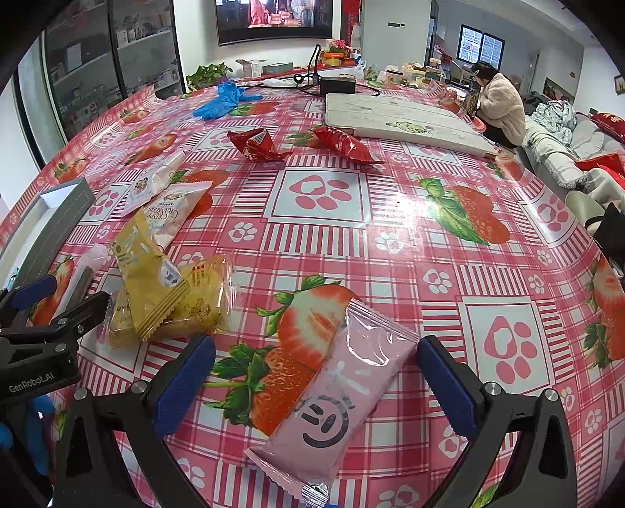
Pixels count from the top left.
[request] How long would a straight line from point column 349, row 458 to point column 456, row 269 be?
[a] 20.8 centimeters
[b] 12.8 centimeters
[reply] b
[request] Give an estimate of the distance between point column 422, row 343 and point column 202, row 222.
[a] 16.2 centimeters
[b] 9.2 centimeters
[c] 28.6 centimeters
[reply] a
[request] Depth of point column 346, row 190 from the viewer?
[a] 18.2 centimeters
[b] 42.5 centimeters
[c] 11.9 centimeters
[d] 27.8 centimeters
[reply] a
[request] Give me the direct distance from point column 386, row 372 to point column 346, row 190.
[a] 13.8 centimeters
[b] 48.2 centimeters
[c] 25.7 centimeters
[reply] a
